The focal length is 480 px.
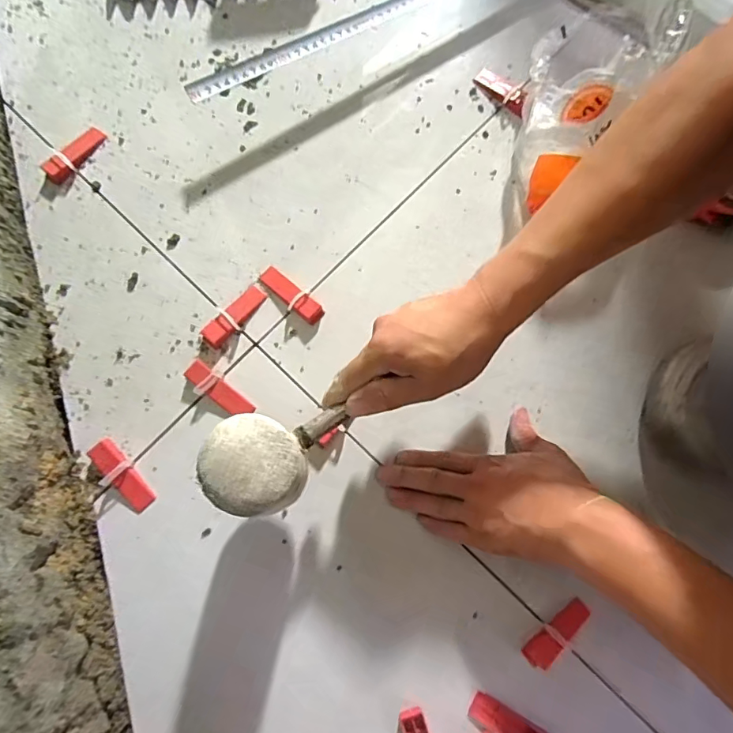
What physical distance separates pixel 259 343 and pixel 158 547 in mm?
208

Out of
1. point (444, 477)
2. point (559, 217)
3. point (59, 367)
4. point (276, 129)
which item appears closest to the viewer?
point (559, 217)

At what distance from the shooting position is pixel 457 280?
0.485 meters

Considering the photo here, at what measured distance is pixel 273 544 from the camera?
1.429ft

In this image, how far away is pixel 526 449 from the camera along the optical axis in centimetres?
41.8

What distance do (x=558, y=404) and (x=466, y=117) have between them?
1.070ft

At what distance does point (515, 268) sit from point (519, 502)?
179mm

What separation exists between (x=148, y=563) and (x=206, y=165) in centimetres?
40.1

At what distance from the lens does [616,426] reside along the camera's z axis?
0.458 metres

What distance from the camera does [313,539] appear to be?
1.443 feet

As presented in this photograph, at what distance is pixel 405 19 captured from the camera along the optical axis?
524 mm

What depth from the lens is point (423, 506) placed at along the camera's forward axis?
1.399 ft

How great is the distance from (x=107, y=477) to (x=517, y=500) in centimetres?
36.2

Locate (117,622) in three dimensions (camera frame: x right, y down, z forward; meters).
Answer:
(-0.220, 0.227, 0.424)

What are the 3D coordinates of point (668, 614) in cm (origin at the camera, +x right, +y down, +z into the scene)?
(17.5, 14.3, 27.7)

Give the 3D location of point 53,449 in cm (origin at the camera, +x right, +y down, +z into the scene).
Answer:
(-28.1, 7.5, 43.0)

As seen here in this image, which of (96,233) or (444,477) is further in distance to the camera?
(96,233)

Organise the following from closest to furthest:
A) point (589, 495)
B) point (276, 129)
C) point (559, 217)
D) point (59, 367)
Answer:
point (559, 217) < point (589, 495) < point (59, 367) < point (276, 129)

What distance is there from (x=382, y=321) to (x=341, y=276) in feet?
0.482

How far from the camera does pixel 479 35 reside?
545mm

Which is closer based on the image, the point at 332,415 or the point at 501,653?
the point at 332,415

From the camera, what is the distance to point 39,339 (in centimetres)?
45.3

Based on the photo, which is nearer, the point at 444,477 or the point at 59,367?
the point at 444,477
